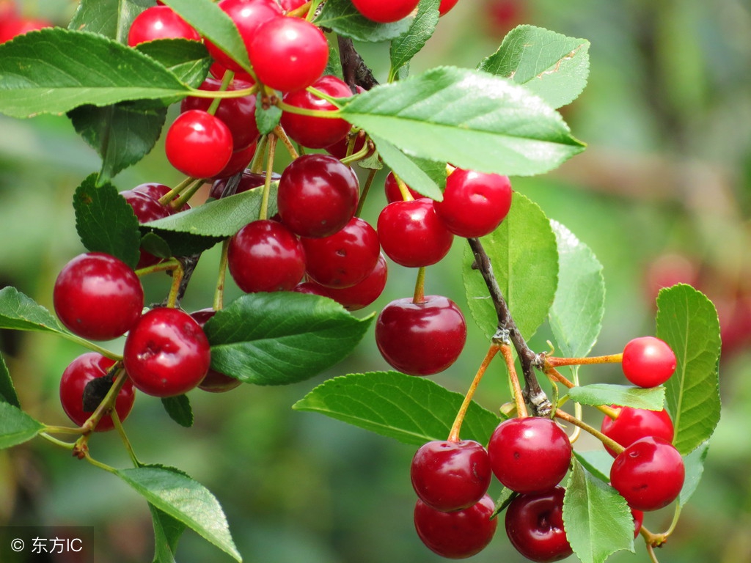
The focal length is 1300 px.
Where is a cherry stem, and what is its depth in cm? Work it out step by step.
Pixel: (471, 393)
Endpoints: (449, 440), (494, 343)
Apparent size = √((494 − 449)² + (440 − 343)²) = 107 px
Physical size ≈ 2.2 cm
Depth = focal length × physical size / apparent size = 1300 × 2.2 / 107 = 26.7 cm
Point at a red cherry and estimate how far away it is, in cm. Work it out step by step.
Pixel: (420, 334)
Endpoints: (375, 339), (466, 330)
Apparent size = √((466 − 375)² + (339 − 330)²) = 91 px
Physical size ≈ 1.9 cm
Depth = focal length × physical size / apparent size = 1300 × 1.9 / 91 = 27.1 cm
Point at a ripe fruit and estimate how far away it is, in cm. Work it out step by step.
Pixel: (97, 296)
Endpoints: (57, 276), (138, 317)
Apparent size = √((138 − 57)² + (317 − 276)²) = 91 px
Physical size ≈ 1.7 cm
Depth = focal length × physical size / apparent size = 1300 × 1.7 / 91 = 24.3 cm
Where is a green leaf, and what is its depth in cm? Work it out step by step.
Pixel: (466, 121)
Endpoints: (339, 100), (583, 146)
Apparent size = √((583 − 339)² + (146 − 100)²) = 248 px
Physical size ≈ 4.3 cm
Depth = focal length × physical size / apparent size = 1300 × 4.3 / 248 = 22.5 cm
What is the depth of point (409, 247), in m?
0.259
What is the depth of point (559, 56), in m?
0.272
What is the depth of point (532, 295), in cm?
29.1
